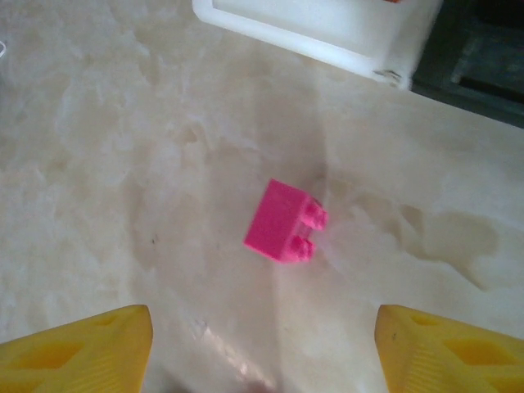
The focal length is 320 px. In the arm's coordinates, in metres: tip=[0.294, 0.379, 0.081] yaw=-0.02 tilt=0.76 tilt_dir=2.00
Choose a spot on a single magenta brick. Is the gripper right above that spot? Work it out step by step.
Single magenta brick: pixel (285, 222)
Going straight down, the gripper lands at: (316, 302)
Offset right in the image ≈ -0.005 m
Offset up in the image ≈ 0.035 m
Image right, in the arm's axes = (cos(yaw), sin(yaw)) = (cos(-0.02), sin(-0.02)) = (1.000, -0.020)
Image up, in the arm's axes = (-sin(yaw), cos(yaw)) = (0.020, 1.000)
Move = offset right × image right + offset up × image up = -0.005 × (1.000, -0.020) + 0.035 × (0.020, 1.000) = (-0.004, 0.035) m
Target = tip + move = (0.294, 0.379) + (-0.004, 0.035) = (0.290, 0.414) m
Distance to move = √((-0.004)² + 0.035²) = 0.035 m
Lined up (within 0.02 m)? 0.035 ≥ 0.02, so no
